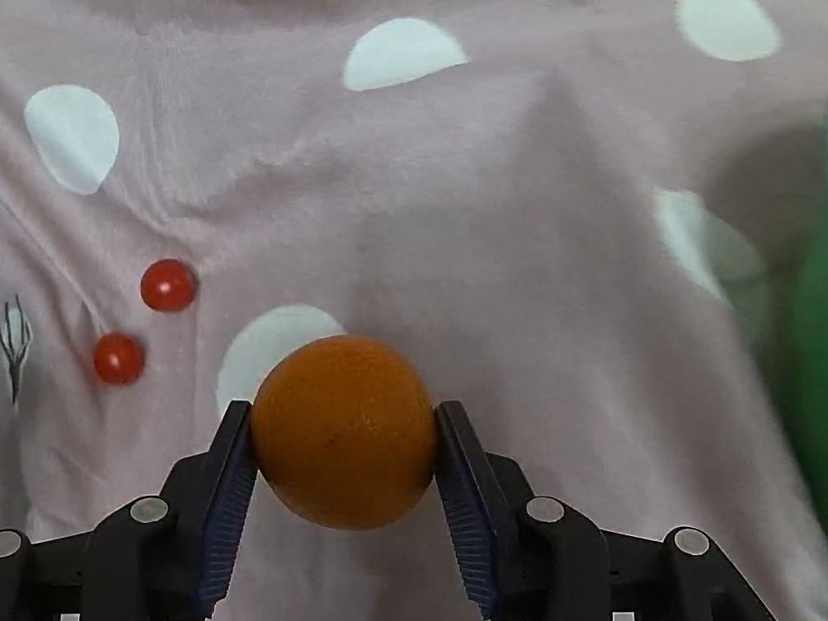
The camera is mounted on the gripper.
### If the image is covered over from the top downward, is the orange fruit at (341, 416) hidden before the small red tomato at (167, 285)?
no

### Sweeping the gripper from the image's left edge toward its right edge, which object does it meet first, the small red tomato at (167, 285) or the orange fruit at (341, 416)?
the small red tomato

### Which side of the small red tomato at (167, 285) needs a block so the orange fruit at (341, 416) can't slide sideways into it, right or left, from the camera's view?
right

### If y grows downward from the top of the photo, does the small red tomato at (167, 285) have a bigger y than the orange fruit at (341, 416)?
no

